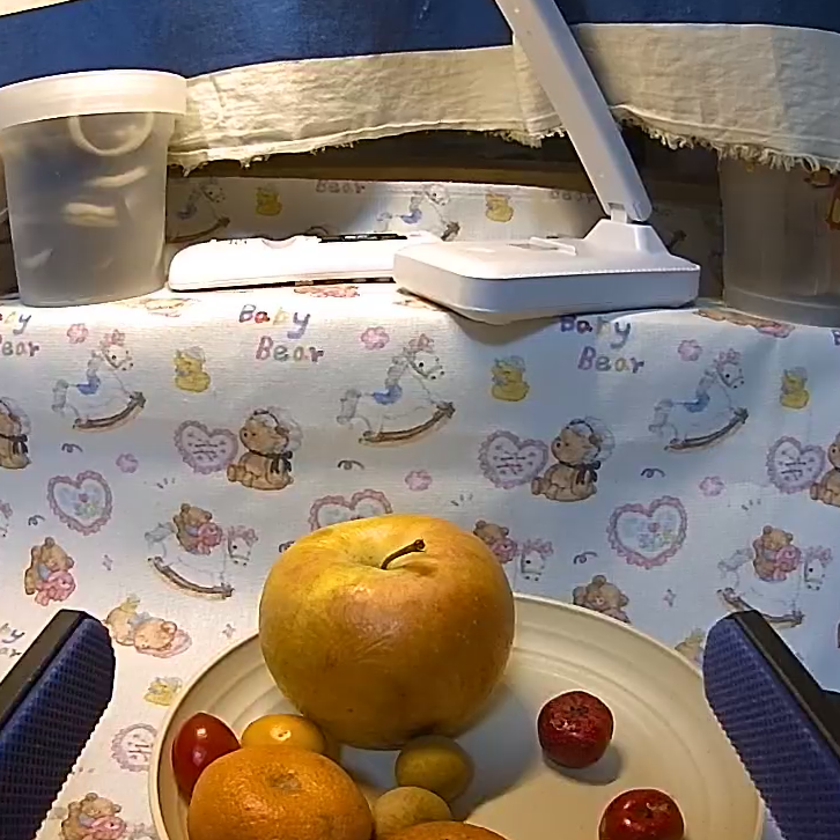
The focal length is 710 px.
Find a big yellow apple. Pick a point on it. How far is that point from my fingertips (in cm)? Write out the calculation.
Where the fingertips would meet: pixel (416, 605), depth: about 12.9 cm
Big yellow apple: pixel (385, 626), depth: about 20.3 cm
Ahead = object depth - fingertip depth = 20.3 - 12.9 = 7.4 cm
Right of the fingertips: about -0.8 cm
Down from the fingertips: about 2.7 cm
Distance = sqrt(ahead^2 + right^2 + down^2) = sqrt(7.4^2 + (-0.8)^2 + 2.7^2) = 7.9 cm
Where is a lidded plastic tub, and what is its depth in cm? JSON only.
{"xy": [85, 184], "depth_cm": 28.9}
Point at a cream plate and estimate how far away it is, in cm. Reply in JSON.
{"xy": [685, 739], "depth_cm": 22.5}
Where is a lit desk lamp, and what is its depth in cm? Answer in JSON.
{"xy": [545, 272], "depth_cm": 27.3}
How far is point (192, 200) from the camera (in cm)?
39.6
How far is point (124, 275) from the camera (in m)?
0.314
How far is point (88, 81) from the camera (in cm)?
26.6
